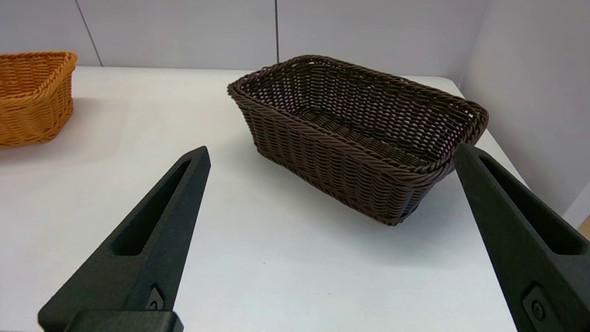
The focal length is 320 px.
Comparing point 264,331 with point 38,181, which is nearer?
point 264,331

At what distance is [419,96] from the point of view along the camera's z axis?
416 millimetres

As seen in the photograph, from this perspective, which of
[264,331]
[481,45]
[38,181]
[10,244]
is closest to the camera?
[264,331]

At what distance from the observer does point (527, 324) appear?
0.08 meters

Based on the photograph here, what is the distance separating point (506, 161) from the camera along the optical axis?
0.44 meters

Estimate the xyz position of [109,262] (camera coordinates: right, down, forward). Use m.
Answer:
(-0.043, 0.022, 0.074)

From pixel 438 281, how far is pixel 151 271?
28.2 centimetres

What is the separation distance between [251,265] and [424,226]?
0.19 m

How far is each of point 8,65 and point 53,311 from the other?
655mm

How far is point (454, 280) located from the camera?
0.949ft

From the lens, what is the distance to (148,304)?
74mm

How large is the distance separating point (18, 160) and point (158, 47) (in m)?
0.34

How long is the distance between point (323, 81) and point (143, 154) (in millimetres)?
286

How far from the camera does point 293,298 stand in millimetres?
280

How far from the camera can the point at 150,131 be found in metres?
0.51

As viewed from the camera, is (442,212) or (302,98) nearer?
(442,212)

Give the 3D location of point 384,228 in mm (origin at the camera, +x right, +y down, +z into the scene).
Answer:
(96, 67, 341)

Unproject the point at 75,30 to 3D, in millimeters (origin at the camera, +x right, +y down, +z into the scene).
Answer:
(-449, -278, 665)

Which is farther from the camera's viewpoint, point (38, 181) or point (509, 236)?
point (38, 181)

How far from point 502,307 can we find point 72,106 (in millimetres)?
666

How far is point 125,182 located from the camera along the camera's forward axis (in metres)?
0.41

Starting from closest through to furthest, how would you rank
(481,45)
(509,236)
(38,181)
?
(509,236) → (38,181) → (481,45)

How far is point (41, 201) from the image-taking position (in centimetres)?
38.5
